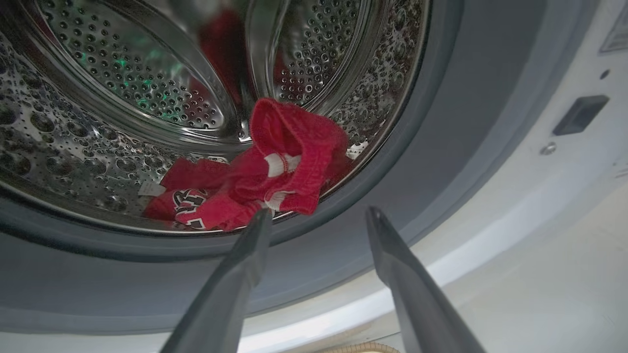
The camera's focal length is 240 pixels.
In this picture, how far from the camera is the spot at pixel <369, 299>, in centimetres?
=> 22 centimetres
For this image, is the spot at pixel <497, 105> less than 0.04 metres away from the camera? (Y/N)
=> N
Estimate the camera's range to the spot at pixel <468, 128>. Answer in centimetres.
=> 9 centimetres
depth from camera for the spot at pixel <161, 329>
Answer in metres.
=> 0.16 metres
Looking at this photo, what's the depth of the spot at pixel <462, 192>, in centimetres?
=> 11 centimetres
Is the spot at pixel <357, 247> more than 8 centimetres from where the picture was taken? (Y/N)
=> Y
